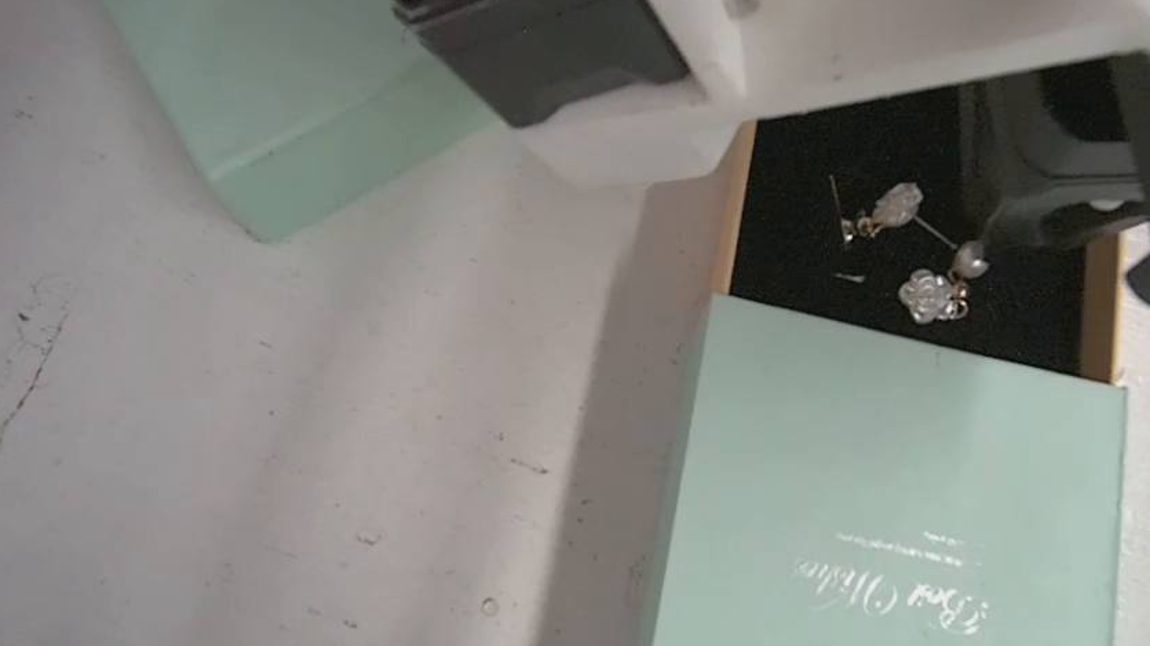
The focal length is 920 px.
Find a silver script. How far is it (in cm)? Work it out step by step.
Position in the image: (889, 594)
Opposite edges: (806, 582), (986, 615)
Size in pixels = sqrt((986 - 806)**2 + (615 - 582)**2) = 183 px
True size ~ 3.6 cm
Distance from the camera = focal length * true size / size in pixels = 920 * 3.6 / 183 = 18.1 cm
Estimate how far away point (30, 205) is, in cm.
20.1
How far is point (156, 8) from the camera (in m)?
0.18
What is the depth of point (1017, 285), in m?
0.21
